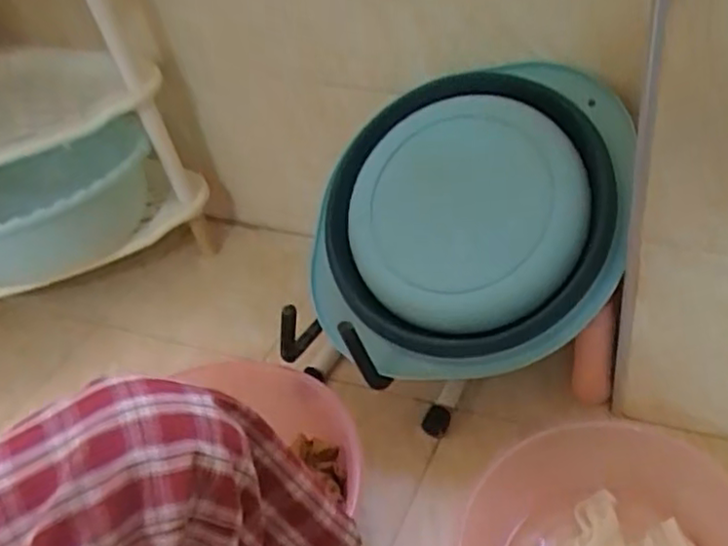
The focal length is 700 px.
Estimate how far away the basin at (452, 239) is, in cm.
80.3
